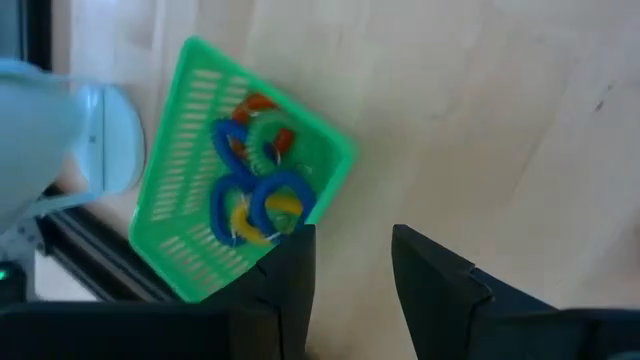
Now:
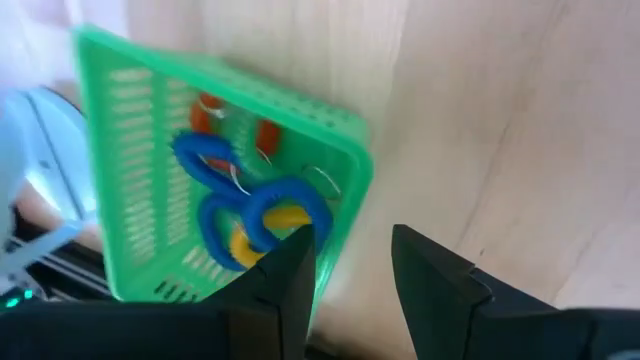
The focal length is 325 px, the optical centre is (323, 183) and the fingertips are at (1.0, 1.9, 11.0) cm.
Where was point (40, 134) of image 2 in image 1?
[99, 115]
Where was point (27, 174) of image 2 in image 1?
[77, 143]
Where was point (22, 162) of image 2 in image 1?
[78, 133]
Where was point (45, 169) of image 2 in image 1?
[91, 143]
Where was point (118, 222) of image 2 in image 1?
[154, 188]
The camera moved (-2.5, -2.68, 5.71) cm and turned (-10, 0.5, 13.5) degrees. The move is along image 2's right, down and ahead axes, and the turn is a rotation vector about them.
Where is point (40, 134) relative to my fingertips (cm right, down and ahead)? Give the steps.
Same point in image 1: (99, 115)
Lens distortion: small
With the camera's turn undone = (99, 115) rotated by (10, -0.5, -13.5) degrees = (69, 111)
Shift in x = 69 - 40 = 29 px
Pixels from centre = 69 - 323 = -254 px
Depth = (focal length * move right - pixels from centre * move ahead) / shift = (325 * (-2.5) - (-254) * 5.71) / 29 = (-812.5 - (-1450.34)) / 29 = 637.84 / 29 = 22.0 cm
Right of the camera ~ -19.4 cm
Down from the camera ~ -3.3 cm
From the fingertips = (right, down, depth) - fingertips = (-19.4, -3.3, 22.0) - (1.0, 1.9, 11.0) = (-20.4, -5.2, 11.0) cm
If I closed now, would that point be between the fingertips? no
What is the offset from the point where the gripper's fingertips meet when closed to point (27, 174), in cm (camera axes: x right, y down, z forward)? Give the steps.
Same point in image 1: (77, 143)
Lens distortion: small
With the camera's turn undone = (77, 143) rotated by (10, -0.5, -13.5) degrees = (58, 145)
Shift in x = 58 - 27 = 31 px
Pixels from centre = 58 - 323 = -265 px
Depth = (focal length * move right - pixels from centre * move ahead) / shift = (325 * (-2.5) - (-265) * 5.71) / 31 = (-812.5 - (-1513.15)) / 31 = 700.65 / 31 = 22.6 cm
Right of the camera ~ -20.9 cm
Down from the camera ~ -0.6 cm
From the fingertips = (right, down, depth) - fingertips = (-20.9, -0.6, 22.6) - (1.0, 1.9, 11.0) = (-21.9, -2.5, 11.6) cm
If I closed now, would that point be between the fingertips? no
